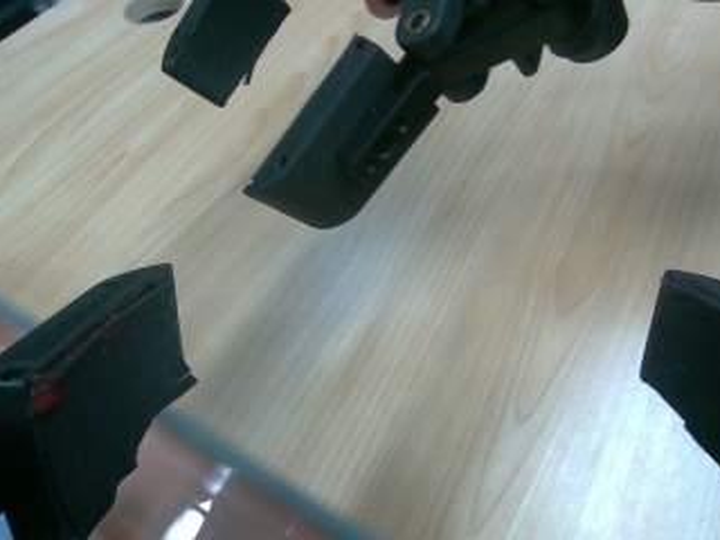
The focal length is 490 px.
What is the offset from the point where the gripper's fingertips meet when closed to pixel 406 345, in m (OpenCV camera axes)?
(0.011, 0.029, 0.121)

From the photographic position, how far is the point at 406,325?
0.787ft

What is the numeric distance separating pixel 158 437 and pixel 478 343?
15.2 cm

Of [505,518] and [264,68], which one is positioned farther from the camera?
[264,68]

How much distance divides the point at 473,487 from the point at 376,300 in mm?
97

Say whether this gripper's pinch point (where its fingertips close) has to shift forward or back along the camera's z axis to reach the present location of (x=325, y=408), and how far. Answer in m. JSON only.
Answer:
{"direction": "forward", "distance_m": 0.107}

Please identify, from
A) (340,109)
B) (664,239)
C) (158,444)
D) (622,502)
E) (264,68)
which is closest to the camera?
(340,109)

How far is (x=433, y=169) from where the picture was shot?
0.293 m

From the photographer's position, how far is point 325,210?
10.7 cm

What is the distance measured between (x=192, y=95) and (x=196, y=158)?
0.213 feet

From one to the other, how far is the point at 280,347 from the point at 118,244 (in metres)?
0.120

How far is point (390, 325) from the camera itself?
0.241 m

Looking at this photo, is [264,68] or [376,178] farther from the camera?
[264,68]

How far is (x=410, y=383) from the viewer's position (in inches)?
8.81

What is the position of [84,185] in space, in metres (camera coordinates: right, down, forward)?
(-0.173, -0.053, 0.307)

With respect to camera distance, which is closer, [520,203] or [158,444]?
[158,444]

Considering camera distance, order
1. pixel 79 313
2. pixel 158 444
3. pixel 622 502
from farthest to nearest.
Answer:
pixel 158 444 → pixel 622 502 → pixel 79 313

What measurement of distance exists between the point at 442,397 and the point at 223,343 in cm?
10.8

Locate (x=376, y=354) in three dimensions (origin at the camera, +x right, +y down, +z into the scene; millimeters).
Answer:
(8, 40, 233)

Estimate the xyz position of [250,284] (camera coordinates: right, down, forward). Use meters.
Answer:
(-0.057, 0.008, 0.259)

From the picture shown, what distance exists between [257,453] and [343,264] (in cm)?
10.3

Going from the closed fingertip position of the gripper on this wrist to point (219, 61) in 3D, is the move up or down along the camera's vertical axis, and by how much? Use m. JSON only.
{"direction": "up", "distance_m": 0.075}

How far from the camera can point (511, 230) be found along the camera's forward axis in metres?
0.266

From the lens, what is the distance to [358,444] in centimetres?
21.1

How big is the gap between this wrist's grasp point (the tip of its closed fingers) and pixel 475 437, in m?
0.122

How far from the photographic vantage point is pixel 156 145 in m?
0.323

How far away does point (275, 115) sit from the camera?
1.080 feet
